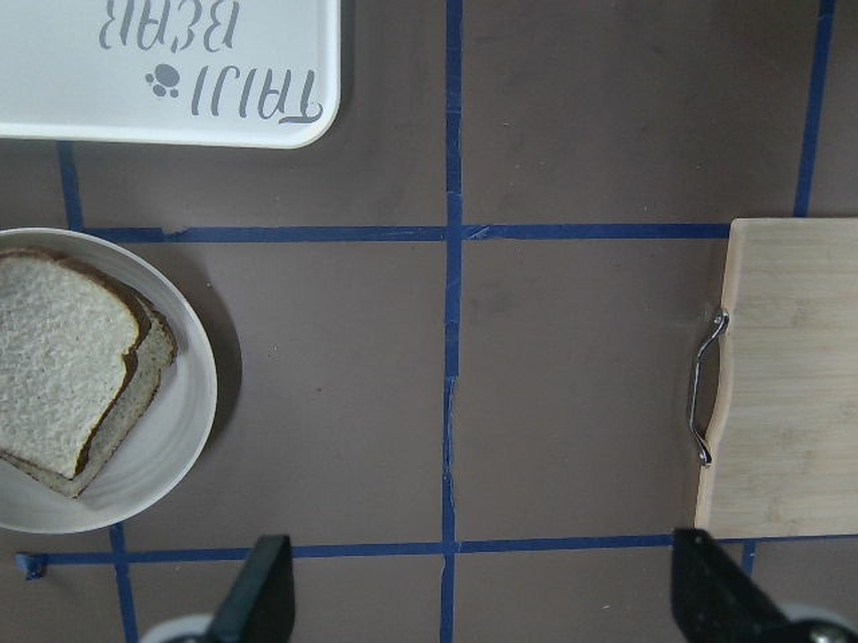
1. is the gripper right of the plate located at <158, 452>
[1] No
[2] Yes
[2]
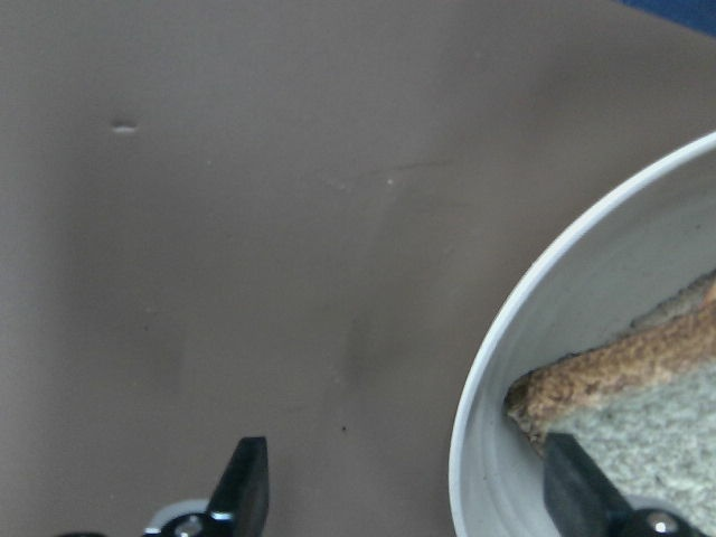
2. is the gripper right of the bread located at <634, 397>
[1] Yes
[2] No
[2]
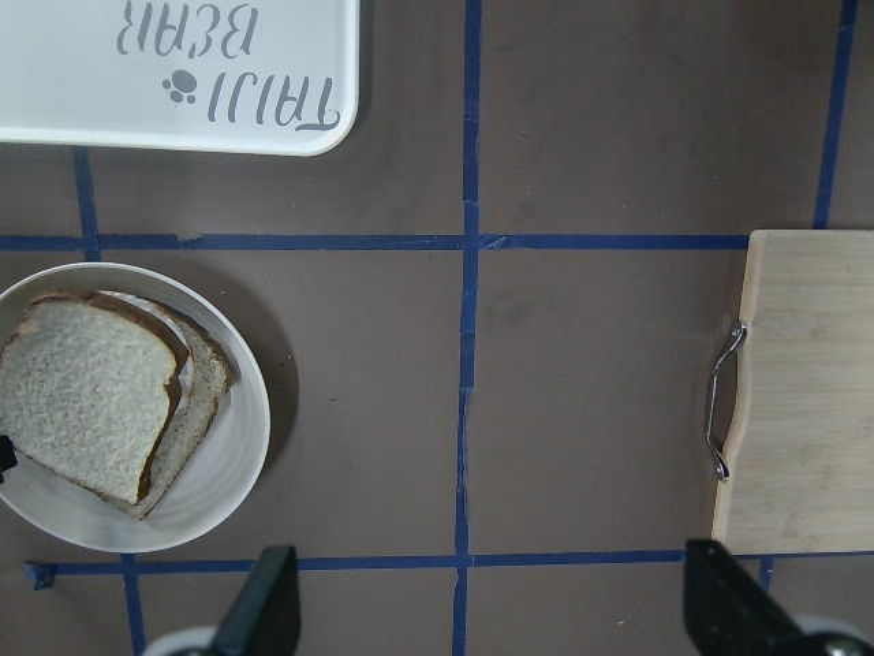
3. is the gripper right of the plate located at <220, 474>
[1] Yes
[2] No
[1]
